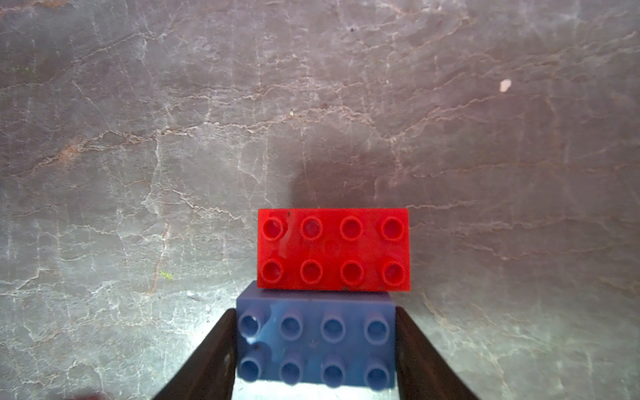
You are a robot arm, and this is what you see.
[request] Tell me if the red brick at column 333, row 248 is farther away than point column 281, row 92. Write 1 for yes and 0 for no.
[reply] 0
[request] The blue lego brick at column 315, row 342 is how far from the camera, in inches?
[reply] Maybe 3.3 in.
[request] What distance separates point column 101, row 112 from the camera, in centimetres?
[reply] Looks like 14.6 cm.
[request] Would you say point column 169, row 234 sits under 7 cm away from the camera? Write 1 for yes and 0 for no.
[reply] 0
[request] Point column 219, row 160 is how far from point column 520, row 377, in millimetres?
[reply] Around 204 mm, point to point.
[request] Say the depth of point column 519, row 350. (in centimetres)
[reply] Approximately 12.1 cm.
